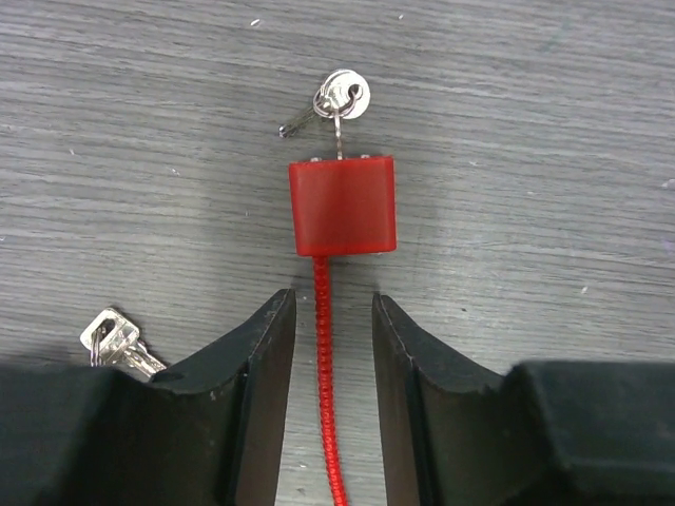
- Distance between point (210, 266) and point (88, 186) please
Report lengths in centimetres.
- 5.1cm
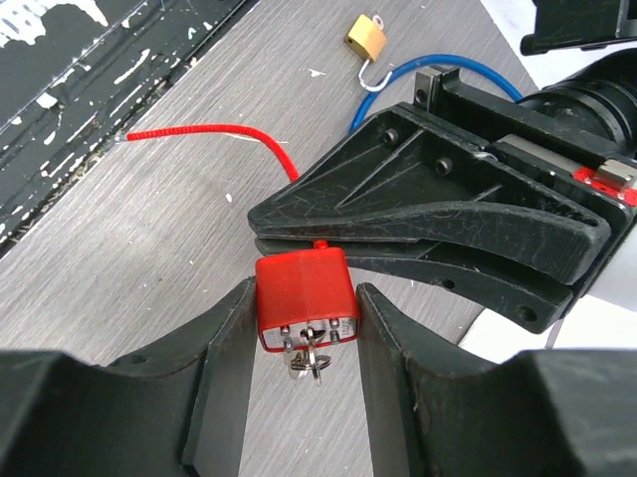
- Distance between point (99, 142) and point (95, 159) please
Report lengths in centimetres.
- 1.7cm
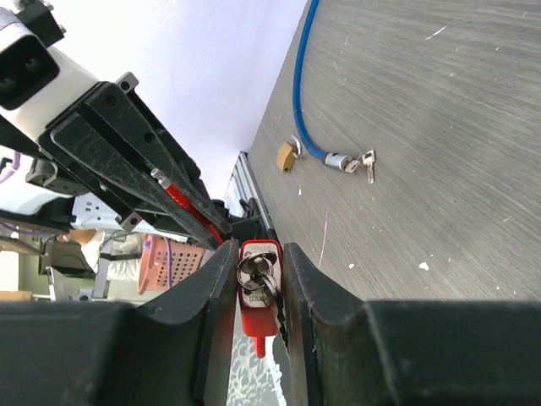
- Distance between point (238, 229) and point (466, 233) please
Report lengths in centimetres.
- 44.5cm
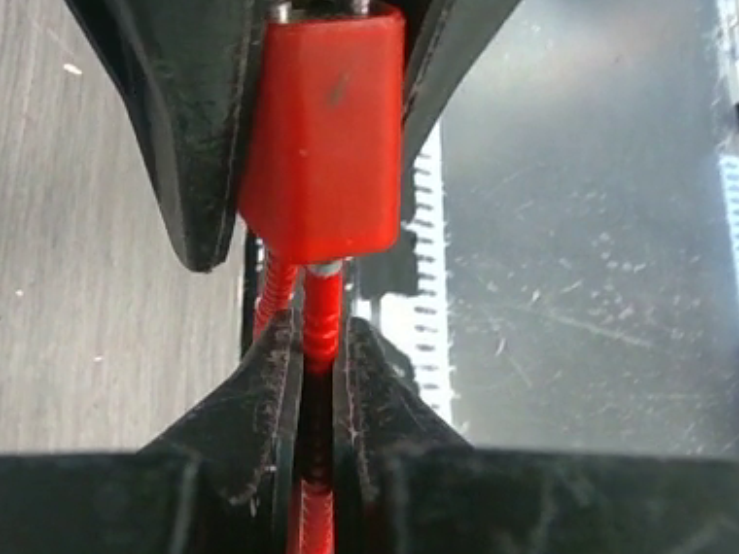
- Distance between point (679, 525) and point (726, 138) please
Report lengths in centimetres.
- 76.0cm
